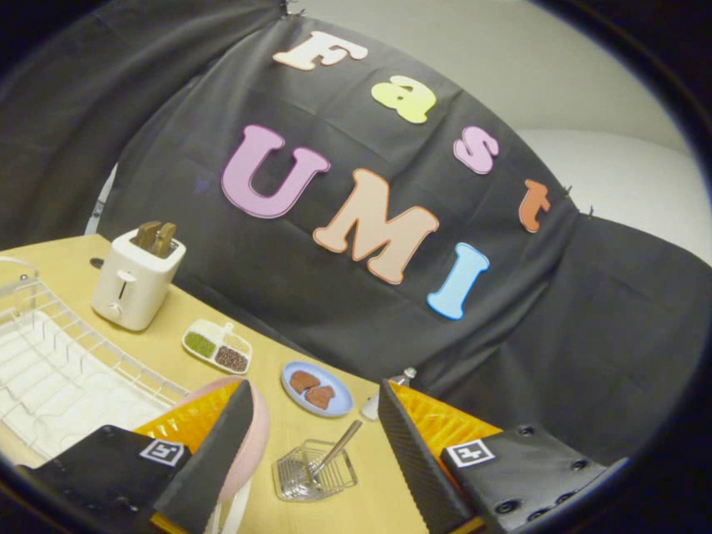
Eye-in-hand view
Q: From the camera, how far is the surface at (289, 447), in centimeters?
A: 36.6 cm.
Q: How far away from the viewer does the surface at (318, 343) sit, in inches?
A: 34.8 in.
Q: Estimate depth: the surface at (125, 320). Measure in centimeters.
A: 36.3 cm.
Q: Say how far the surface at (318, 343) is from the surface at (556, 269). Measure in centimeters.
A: 120.6 cm.
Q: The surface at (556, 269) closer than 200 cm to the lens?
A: Yes.
